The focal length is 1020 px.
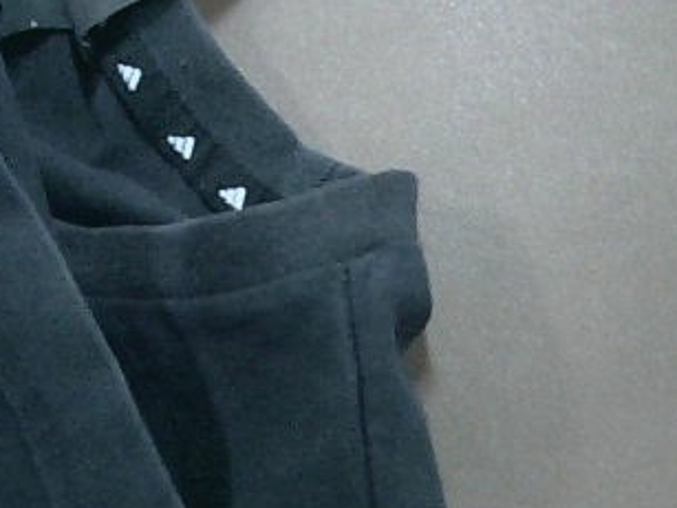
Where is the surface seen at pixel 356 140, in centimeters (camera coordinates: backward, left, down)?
(-21.4, -0.3, -2.4)

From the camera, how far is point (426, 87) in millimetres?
217

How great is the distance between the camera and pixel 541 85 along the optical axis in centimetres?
21.5

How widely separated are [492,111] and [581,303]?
0.044 meters

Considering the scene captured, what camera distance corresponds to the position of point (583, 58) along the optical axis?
0.216 m

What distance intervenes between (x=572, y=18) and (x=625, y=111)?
2.4 centimetres

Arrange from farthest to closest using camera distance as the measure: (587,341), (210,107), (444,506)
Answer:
(210,107), (587,341), (444,506)

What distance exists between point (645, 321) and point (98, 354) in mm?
99

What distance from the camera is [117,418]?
0.568 ft

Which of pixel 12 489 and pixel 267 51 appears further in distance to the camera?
pixel 267 51

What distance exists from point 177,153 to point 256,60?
2.9cm

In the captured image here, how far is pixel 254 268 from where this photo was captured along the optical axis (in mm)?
187

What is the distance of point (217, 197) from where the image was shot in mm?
206

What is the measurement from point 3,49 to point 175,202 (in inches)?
2.36

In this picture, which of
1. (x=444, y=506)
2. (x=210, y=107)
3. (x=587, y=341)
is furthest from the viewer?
(x=210, y=107)

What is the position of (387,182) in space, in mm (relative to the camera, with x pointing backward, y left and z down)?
(-191, -9, -13)

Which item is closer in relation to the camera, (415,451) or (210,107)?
(415,451)

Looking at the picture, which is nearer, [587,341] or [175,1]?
[587,341]

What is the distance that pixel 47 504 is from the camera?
171 mm

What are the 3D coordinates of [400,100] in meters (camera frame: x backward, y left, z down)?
(-0.216, -0.013, -0.032)

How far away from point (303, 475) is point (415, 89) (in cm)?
8.7

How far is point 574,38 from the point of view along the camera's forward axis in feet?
0.716

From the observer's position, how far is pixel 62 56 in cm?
22.5
